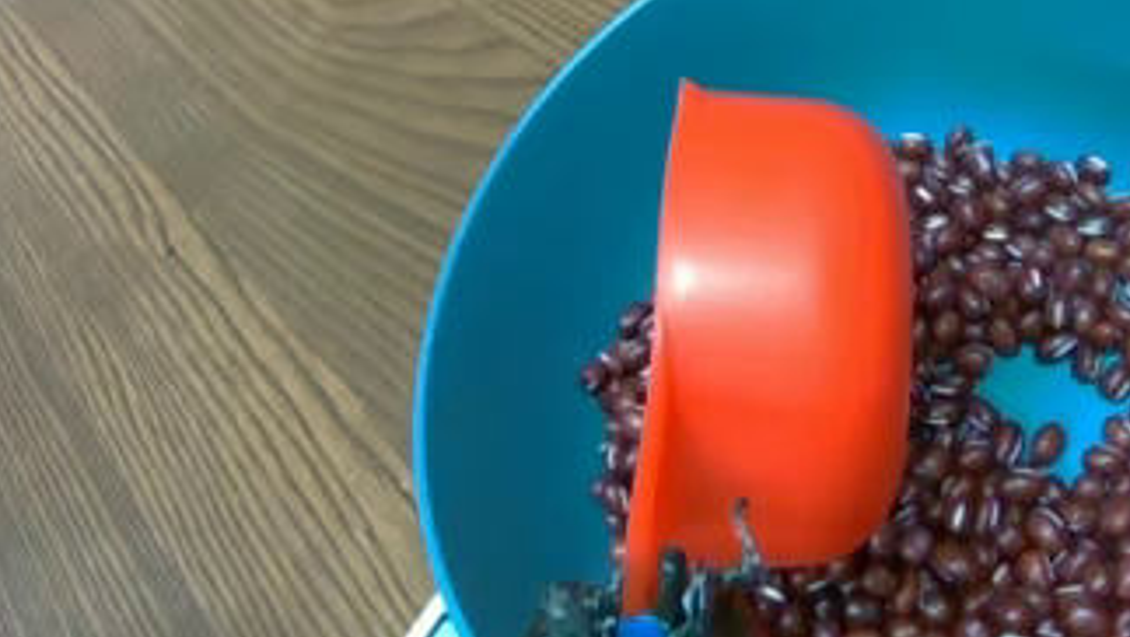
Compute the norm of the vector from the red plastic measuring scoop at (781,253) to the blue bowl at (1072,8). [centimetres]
11.8 cm
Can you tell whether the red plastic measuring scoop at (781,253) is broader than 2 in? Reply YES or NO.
NO
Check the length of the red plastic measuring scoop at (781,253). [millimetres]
55 mm
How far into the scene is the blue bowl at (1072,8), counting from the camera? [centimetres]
21.5 cm
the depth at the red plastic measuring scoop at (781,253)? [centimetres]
12.6 cm
